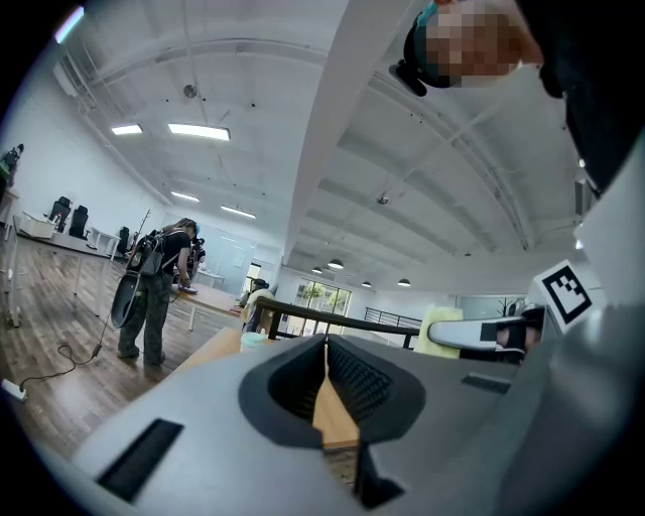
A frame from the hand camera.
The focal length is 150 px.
Operator: Tell me the distance from the viewpoint to the surface at (363,137).
1. 1.13 m 2. 2.02 m
Robot: 2.
Operator: Which is more close to camera, the surface at (309,258) or the surface at (398,154)?
1. the surface at (398,154) 2. the surface at (309,258)
Robot: 1.
Operator: If I'm looking through this camera, how far away is the surface at (454,347)?
1. 0.12 m 2. 0.22 m 3. 0.07 m
Robot: 1.
Operator: Which sits in front relative to the camera, the surface at (440,320) or the surface at (369,304)?
1. the surface at (440,320) 2. the surface at (369,304)
Robot: 1.
Operator: Distance of the surface at (289,273) from the lens?
1. 3.02 m 2. 1.37 m 3. 6.63 m
Robot: 3.
Operator: Give the 3D distance separating the surface at (363,137) and the surface at (309,258).
1. 5.35 m 2. 2.52 m
Robot: 1.
Operator: how far is the surface at (289,273) from the surface at (398,154) in real life
1. 2.69 m 2. 5.81 m 3. 3.96 m
Robot: 2.
Operator: Distance from the surface at (369,304) to the surface at (440,320)?
1. 7.17 m 2. 12.54 m 3. 21.92 m 4. 4.10 m
Robot: 1.
